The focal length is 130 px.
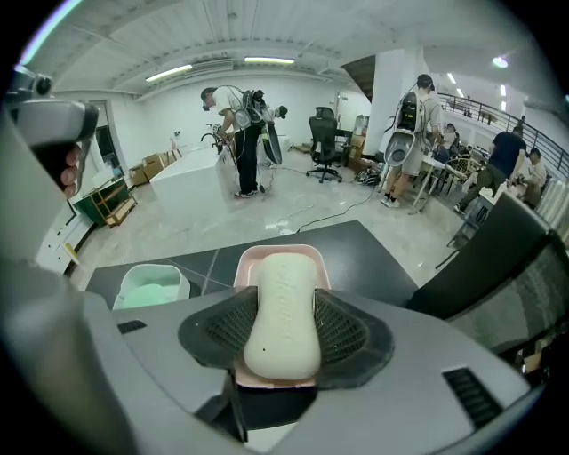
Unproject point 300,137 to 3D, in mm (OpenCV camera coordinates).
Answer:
(482, -3202, 4510)

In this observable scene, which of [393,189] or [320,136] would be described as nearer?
[393,189]

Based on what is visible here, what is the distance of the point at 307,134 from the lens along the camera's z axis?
176.98 inches

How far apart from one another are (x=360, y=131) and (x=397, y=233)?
3149 millimetres

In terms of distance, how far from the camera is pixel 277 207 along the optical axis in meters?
1.580

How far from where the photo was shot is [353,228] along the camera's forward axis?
0.193m

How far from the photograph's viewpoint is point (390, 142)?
1250 millimetres

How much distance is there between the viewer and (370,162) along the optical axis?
2341 mm

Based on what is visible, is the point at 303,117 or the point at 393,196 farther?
the point at 303,117

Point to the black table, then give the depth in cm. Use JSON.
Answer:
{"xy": [378, 260], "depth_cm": 14.6}

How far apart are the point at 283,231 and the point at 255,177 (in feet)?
2.981

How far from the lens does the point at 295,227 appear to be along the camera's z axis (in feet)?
4.298

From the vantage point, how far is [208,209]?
135.5 centimetres

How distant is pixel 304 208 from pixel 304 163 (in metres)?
1.943

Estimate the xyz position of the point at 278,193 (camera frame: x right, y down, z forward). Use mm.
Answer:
(-117, -421, 1858)

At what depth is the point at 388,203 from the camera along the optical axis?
5.369ft

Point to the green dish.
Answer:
(152,289)

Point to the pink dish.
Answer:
[284, 250]

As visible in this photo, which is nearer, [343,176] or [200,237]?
[200,237]

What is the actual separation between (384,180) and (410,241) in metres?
1.188
